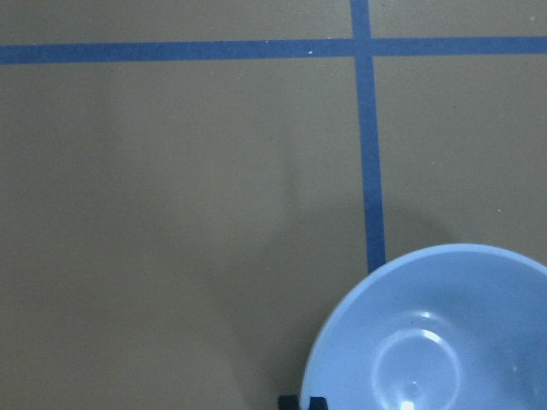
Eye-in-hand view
- Could you tell me how far apart the point at column 320, row 304 and the point at column 449, row 310 really are?
- about 6.3 cm
- Tell me the distance from the viewpoint to the point at column 350, row 266.
- about 20.5 cm
- depth from camera for the point at column 320, row 304
- about 20.4 cm
- The point at column 8, row 88 is how far from the camera?
- about 20.1 cm
- What's the camera depth reading for the point at column 413, row 84?
- about 21.1 cm
- How far is the point at column 91, row 313 from where the picture was taken?
- about 19.7 cm
